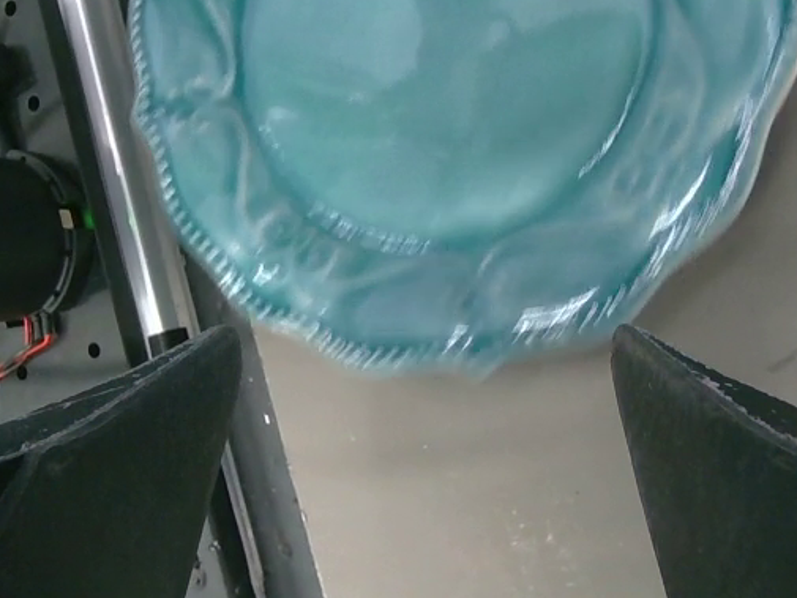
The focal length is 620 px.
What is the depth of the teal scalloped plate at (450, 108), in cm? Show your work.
Actual span ≈ 18.9 cm
Edge pixels: (139, 121), (770, 121)
Span in pixels = 770 − 139 = 631 px
Depth = focal length × actual span ÷ span in pixels = 620 × 18.9 ÷ 631 = 18.6 cm
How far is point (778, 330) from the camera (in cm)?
17.1
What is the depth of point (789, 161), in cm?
16.8
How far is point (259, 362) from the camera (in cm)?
23.3
